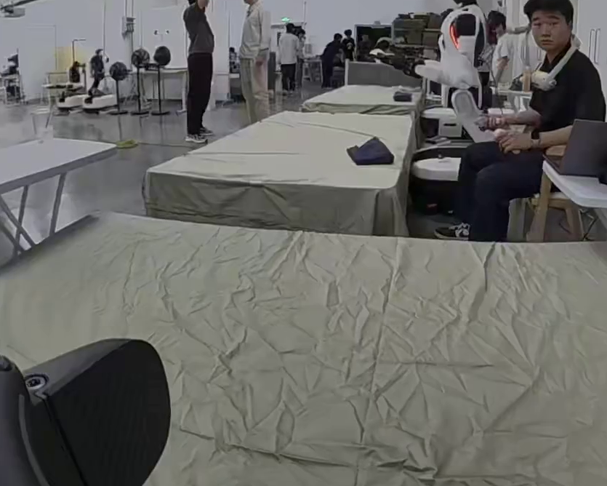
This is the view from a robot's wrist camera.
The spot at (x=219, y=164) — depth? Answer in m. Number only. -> 1.90
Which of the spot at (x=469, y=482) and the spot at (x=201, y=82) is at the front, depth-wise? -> spot at (x=469, y=482)
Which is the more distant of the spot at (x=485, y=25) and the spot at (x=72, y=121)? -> spot at (x=72, y=121)
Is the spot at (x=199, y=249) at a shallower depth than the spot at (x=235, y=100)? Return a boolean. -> True
